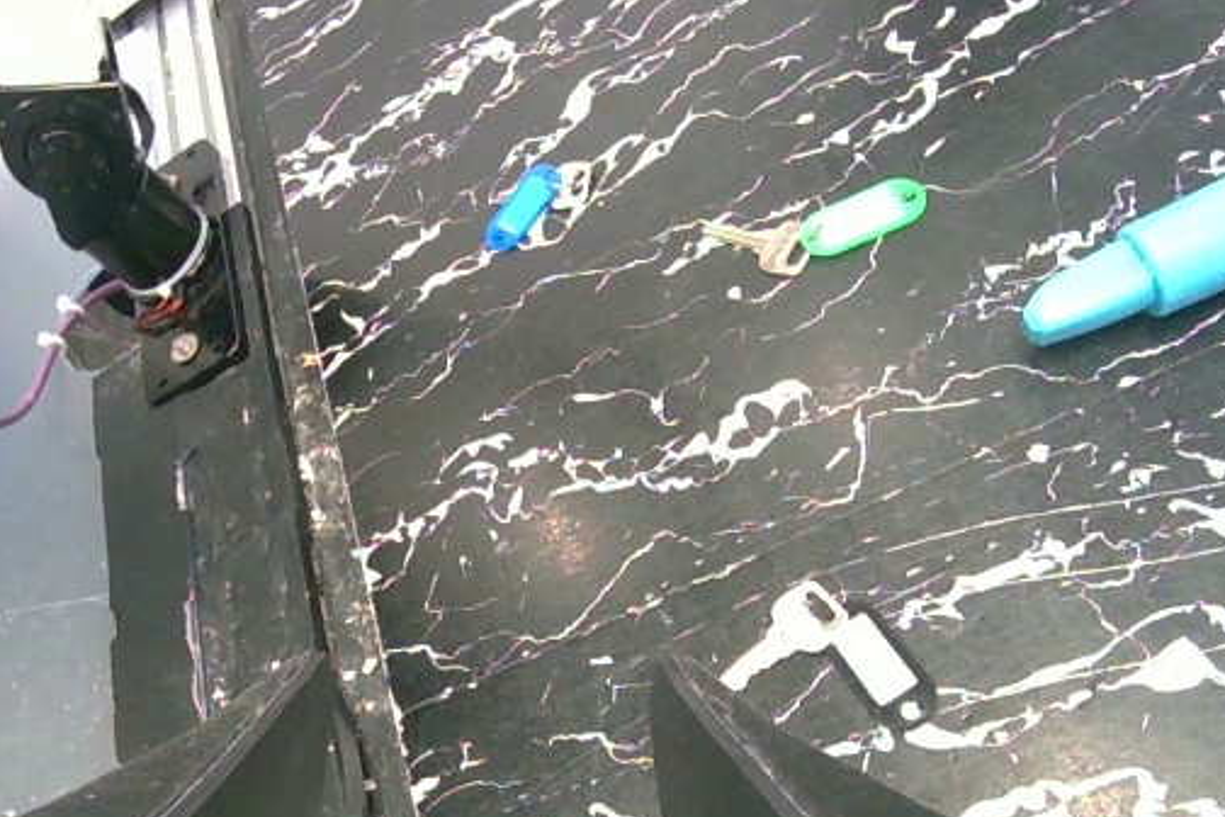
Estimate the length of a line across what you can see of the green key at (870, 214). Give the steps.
True size: about 5.0 cm
Opposite edges: (803, 244), (925, 190)
Apparent size = sqrt((925 - 803)^2 + (244 - 190)^2) = 133 px
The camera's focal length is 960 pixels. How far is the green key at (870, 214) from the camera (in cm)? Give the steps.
Distance from the camera = focal length * true size / apparent size = 960 * 5.0 / 133 = 36.1 cm
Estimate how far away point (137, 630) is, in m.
0.483
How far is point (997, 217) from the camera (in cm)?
35.5
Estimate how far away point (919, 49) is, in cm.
40.0
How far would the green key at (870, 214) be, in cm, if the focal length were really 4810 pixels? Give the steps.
Distance from the camera = focal length * true size / apparent size = 4810 * 5.0 / 133 = 180.8 cm
